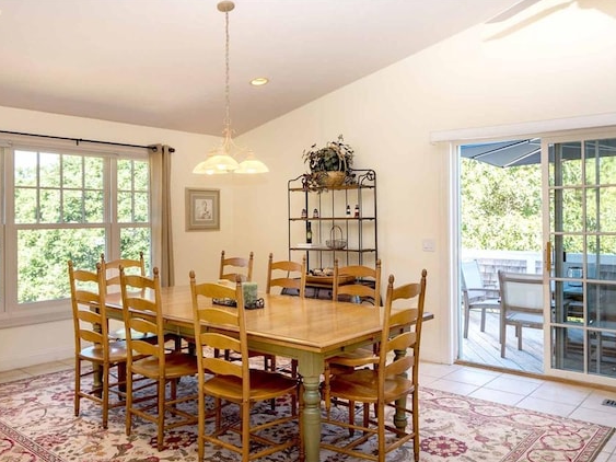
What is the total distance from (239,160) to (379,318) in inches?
152

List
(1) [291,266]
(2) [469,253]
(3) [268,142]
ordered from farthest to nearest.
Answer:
1. (2) [469,253]
2. (3) [268,142]
3. (1) [291,266]

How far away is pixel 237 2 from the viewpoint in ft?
11.2

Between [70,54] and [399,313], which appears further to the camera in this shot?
[70,54]

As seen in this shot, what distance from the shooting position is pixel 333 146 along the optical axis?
16.9 feet

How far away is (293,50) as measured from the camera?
4278mm

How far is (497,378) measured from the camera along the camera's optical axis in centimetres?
435

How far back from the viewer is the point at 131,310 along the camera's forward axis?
3.24 m

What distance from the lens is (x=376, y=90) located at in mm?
5124

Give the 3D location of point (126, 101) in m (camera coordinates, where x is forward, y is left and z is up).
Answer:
(4.79, 1.71, 1.22)

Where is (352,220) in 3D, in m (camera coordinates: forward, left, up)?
(5.42, -0.47, 0.11)

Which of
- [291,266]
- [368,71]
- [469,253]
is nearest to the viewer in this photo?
[291,266]

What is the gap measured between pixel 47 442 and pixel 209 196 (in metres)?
3.60

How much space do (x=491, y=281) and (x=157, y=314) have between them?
6156 mm

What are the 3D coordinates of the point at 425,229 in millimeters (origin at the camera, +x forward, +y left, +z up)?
(4841, -1091, 15)

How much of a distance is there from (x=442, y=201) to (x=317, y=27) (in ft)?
6.22

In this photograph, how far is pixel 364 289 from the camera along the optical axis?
12.0ft

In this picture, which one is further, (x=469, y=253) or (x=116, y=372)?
(x=469, y=253)

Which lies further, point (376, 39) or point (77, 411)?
point (376, 39)

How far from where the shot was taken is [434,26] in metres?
4.29

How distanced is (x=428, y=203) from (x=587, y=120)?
4.70ft

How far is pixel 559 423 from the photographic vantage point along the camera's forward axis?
11.0 feet

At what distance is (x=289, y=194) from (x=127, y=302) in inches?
120
